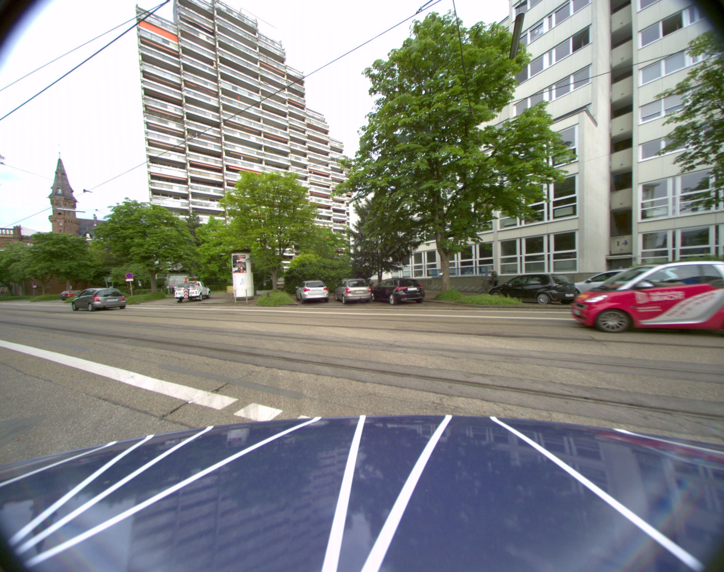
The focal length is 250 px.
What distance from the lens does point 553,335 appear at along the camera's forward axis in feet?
20.3

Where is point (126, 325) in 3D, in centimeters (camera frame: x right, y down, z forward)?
(-991, 153, 1062)

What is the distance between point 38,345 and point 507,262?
26.4 metres

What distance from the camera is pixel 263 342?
21.7 ft

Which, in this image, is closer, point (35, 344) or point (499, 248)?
point (35, 344)

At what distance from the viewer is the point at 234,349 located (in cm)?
596

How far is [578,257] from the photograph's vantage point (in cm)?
1693

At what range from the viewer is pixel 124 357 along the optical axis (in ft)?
18.9

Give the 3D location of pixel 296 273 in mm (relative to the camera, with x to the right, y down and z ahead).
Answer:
(-6434, -1534, 24493)

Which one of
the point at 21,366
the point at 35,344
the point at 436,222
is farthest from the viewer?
the point at 436,222

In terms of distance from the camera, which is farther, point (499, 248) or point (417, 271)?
point (417, 271)

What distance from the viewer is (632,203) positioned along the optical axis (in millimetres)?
20156

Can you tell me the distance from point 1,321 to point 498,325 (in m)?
24.5

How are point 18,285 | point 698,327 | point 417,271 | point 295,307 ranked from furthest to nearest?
point 18,285 → point 417,271 → point 295,307 → point 698,327

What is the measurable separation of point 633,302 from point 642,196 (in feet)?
69.4

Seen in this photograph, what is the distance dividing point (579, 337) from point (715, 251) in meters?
21.6

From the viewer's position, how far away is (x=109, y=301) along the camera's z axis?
1720 centimetres

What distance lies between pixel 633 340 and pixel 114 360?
11.3m

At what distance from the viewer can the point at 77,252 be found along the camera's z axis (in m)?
42.5

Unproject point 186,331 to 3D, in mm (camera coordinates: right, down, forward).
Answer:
(-5953, 1450, 8565)

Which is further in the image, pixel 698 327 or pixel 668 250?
pixel 668 250

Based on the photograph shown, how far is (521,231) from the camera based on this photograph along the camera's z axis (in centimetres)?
1955

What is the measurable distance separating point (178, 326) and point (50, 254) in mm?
48712
